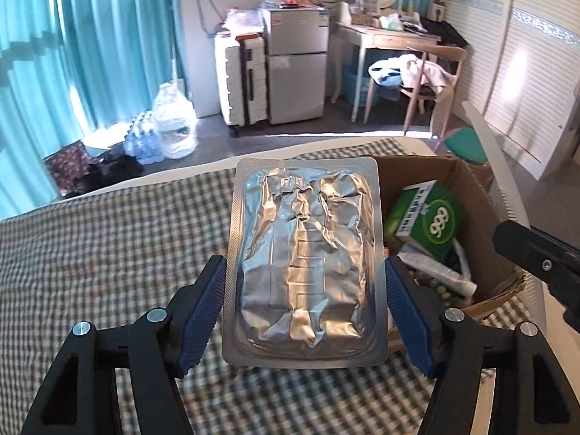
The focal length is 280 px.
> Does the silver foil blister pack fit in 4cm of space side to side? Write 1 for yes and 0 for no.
0
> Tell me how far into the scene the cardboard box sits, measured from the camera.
35.7cm
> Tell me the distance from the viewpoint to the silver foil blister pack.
11.0cm
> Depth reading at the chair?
130.5cm
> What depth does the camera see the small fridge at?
164.2cm
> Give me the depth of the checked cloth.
37.3cm
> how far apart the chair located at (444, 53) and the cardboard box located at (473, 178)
133.1cm
